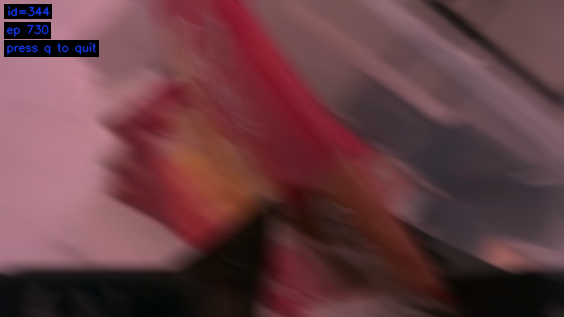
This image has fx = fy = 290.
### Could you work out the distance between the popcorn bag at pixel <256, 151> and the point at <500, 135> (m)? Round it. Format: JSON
{"estimate_m": 0.11}

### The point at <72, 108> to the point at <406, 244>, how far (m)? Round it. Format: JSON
{"estimate_m": 0.29}

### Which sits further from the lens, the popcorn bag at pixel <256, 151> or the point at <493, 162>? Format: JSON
{"estimate": "point at <493, 162>"}

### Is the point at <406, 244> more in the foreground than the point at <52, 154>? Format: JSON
{"estimate": true}

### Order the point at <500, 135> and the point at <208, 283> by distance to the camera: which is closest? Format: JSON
{"estimate": "point at <208, 283>"}

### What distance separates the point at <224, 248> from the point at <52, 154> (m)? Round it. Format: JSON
{"estimate_m": 0.26}

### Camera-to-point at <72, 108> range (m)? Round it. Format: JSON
{"estimate_m": 0.25}

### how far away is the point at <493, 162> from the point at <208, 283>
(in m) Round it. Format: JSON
{"estimate_m": 0.16}

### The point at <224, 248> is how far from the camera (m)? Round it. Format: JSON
{"estimate_m": 0.07}

